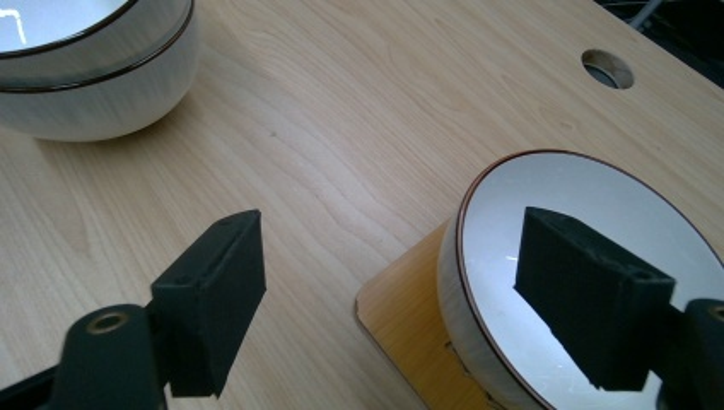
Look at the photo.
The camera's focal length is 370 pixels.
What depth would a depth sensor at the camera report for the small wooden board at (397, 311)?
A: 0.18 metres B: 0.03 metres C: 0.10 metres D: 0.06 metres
A: 0.18 metres
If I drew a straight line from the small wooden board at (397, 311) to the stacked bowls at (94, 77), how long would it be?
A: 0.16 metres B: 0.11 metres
A: 0.16 metres
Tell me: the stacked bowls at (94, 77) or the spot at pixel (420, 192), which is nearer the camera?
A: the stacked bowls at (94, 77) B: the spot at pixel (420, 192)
A: the stacked bowls at (94, 77)
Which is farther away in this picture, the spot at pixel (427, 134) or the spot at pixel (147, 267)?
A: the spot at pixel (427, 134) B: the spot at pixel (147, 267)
A: the spot at pixel (427, 134)
